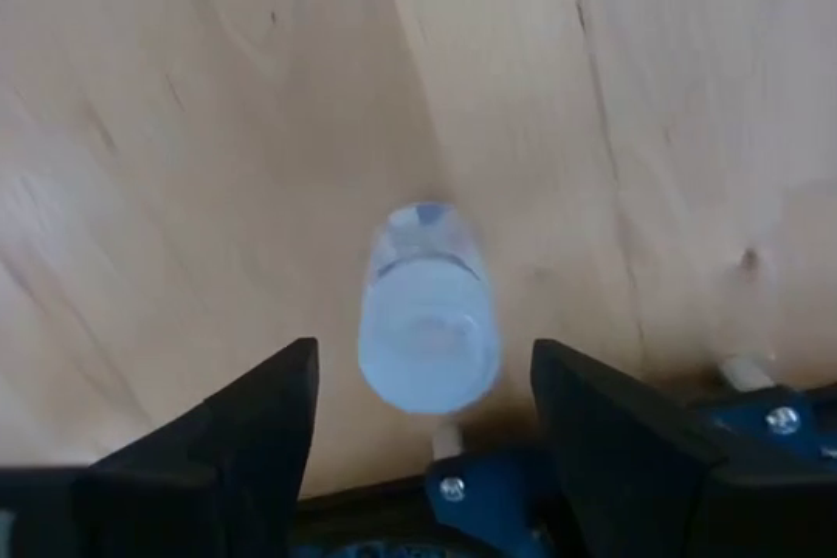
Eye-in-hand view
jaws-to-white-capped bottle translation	left by 0.1 cm, up by 1.0 cm and back by 0.1 cm
